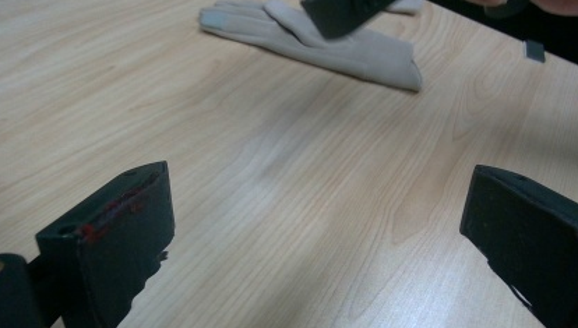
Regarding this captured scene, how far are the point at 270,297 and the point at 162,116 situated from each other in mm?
166

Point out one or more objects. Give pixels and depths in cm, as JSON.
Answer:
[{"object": "tabletop", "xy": [307, 113], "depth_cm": 26.9}]

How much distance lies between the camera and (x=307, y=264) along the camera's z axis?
19.0cm

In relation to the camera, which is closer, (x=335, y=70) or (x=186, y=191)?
(x=186, y=191)

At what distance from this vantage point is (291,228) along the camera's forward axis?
20.3 cm

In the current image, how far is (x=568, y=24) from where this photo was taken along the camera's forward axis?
38.1 cm

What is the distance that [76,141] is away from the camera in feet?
0.737

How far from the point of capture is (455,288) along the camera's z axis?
0.191 meters

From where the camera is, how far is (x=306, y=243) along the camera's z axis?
198mm

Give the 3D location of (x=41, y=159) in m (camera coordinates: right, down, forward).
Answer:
(-0.175, -0.003, 0.212)

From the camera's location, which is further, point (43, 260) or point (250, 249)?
point (250, 249)

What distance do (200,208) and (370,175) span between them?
0.129 metres

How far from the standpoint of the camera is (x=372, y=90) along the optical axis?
0.298 meters

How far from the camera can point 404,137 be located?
0.265 meters

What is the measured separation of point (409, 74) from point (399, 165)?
0.112 metres

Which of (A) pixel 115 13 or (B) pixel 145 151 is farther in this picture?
(A) pixel 115 13

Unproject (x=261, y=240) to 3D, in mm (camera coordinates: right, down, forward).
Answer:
(-18, 50, 196)

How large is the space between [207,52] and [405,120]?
204mm
